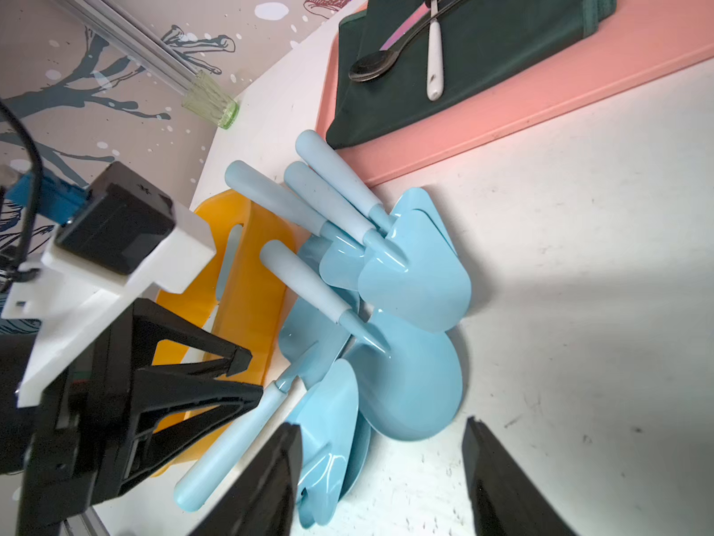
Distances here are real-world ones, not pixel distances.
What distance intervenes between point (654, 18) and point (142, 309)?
1.120ft

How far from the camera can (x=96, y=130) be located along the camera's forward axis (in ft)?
1.921

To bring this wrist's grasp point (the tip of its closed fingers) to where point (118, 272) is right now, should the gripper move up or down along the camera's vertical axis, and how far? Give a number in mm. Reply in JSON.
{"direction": "up", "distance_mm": 48}

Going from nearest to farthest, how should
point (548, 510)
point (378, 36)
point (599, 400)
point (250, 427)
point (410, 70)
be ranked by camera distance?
1. point (548, 510)
2. point (599, 400)
3. point (250, 427)
4. point (410, 70)
5. point (378, 36)

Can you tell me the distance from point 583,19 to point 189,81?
0.751 meters

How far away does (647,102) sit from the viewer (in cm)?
15.4

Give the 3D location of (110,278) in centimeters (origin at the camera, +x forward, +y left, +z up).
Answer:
(12.6, 9.7, -0.4)

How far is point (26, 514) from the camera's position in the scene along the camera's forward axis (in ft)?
0.412

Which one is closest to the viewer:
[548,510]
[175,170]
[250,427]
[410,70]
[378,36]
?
[548,510]

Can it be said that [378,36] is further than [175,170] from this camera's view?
No

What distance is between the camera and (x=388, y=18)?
0.337m

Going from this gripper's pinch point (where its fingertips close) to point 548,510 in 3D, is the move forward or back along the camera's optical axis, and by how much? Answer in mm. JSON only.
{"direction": "back", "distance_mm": 36}

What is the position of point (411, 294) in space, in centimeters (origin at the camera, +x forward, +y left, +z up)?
(20.2, -3.8, -1.7)

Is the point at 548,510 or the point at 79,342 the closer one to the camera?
the point at 548,510

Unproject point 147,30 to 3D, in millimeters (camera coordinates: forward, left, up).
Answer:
(621, 412, 439)

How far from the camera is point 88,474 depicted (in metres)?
0.140

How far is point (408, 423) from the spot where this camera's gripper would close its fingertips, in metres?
0.099

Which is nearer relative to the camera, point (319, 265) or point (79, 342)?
point (79, 342)

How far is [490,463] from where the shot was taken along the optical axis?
77 mm

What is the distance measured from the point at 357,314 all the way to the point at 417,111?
0.173 meters

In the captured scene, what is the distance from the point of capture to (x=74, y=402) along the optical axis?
0.139 m

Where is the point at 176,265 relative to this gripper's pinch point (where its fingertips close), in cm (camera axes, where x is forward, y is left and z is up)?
(4.0, 8.5, 5.1)

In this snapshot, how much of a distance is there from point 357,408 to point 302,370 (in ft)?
0.280

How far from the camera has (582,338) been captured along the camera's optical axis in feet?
0.469

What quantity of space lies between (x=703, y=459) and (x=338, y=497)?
0.171 meters

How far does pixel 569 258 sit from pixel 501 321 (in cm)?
4.9

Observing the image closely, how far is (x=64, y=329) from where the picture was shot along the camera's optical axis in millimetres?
134
